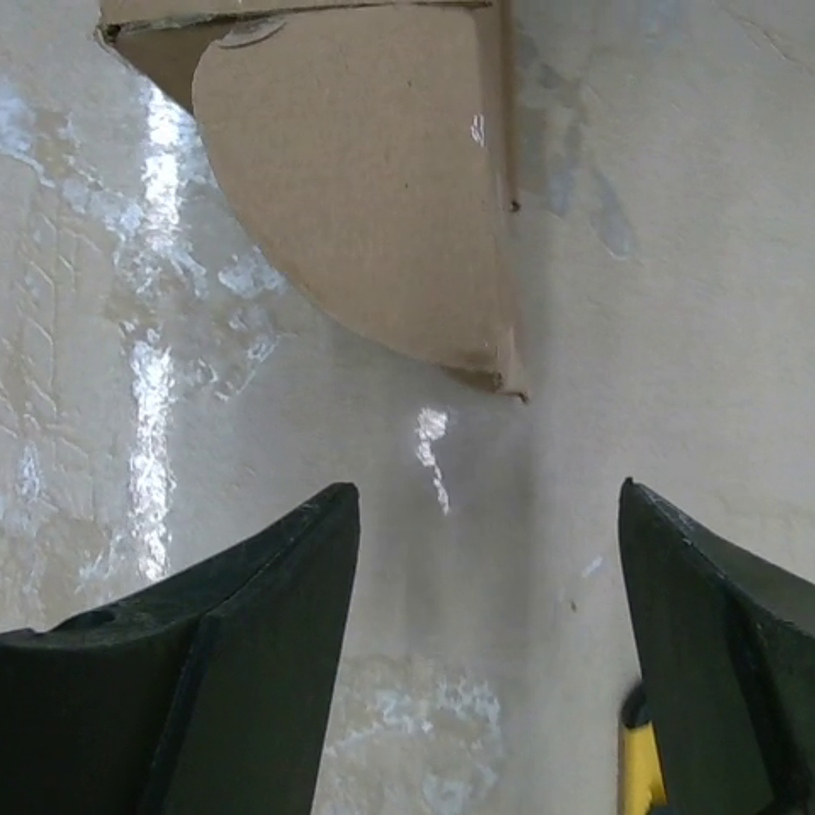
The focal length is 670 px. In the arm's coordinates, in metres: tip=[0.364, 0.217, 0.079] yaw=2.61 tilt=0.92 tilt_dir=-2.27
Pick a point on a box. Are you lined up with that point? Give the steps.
Box: pixel (355, 119)
Spot straight below the gripper: (444, 478)
Error right in the image: about -0.028 m
Error up in the image: about 0.060 m
Image right, in the arm's axes = (cos(yaw), sin(yaw)) = (cos(2.61), sin(2.61)) = (-0.862, 0.507)
Image up, in the arm's axes = (-sin(yaw), cos(yaw)) = (-0.507, -0.862)
Move = error right * image right + error up * image up = -0.028 * (-0.862, 0.507) + 0.060 * (-0.507, -0.862) = (-0.006, -0.066) m
Goal = tip + move = (0.364, 0.217) + (-0.006, -0.066) = (0.358, 0.151) m
Distance to move = sqrt((-0.006)^2 + (-0.066)^2) = 0.066 m
Lined up (within 0.02 m)? 0.066 >= 0.02, so no
